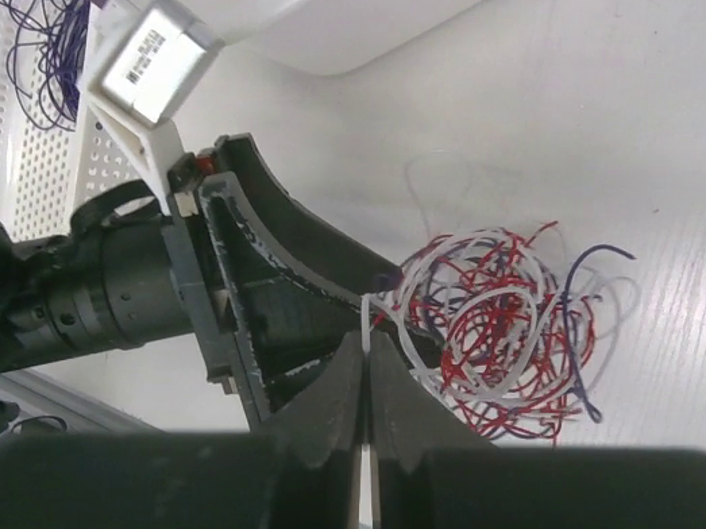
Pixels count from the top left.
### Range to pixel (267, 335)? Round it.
20 cm

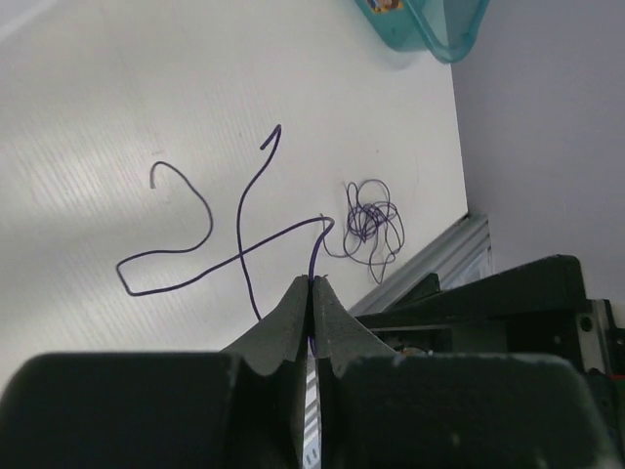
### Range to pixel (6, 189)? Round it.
26 cm

